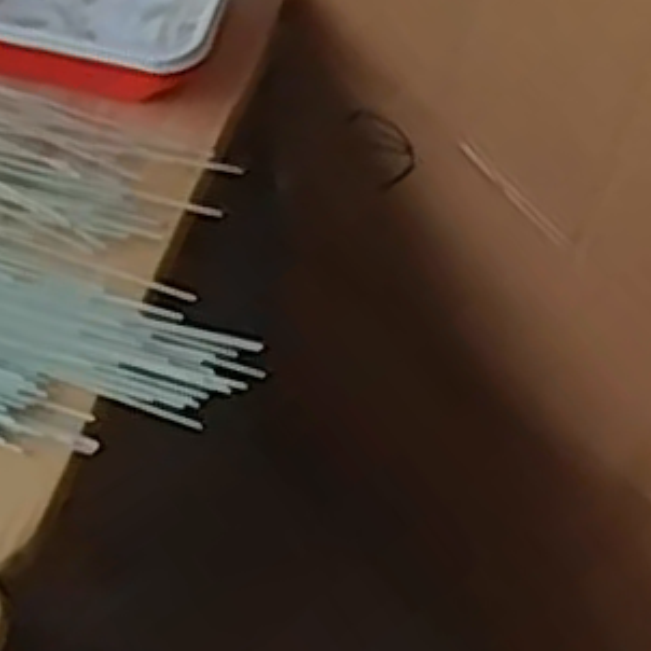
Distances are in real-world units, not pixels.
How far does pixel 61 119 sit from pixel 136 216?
0.213ft

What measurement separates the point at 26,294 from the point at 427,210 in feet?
0.688

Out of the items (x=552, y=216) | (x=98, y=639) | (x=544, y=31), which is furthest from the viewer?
(x=98, y=639)

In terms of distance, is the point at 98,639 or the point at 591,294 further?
the point at 98,639

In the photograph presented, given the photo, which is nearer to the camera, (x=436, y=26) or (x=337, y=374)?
(x=436, y=26)

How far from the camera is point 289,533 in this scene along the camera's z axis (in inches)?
39.36

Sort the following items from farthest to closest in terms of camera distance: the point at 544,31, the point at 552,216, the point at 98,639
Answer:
the point at 98,639 > the point at 552,216 > the point at 544,31

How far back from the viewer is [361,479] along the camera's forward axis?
1010mm

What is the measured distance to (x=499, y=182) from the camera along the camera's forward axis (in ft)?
1.969

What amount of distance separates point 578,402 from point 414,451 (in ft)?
1.228

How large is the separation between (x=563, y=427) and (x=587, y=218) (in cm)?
14.1

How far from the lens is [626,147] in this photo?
529 mm

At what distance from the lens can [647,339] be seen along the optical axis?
23.00 inches

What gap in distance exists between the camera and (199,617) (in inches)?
38.26

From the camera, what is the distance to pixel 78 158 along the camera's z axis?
581mm

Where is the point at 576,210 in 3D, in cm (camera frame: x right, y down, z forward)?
(10.8, -5.0, 57.3)

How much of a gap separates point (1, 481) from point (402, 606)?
54.7cm

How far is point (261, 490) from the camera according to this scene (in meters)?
1.000

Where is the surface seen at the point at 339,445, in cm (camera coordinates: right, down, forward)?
(1.1, 9.1, 100.8)

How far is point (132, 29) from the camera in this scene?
2.071 ft

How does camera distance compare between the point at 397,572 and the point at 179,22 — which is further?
the point at 397,572

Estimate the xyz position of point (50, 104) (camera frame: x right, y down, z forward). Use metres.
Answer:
(-0.123, -0.099, 0.598)

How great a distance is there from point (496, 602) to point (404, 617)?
7.1 centimetres
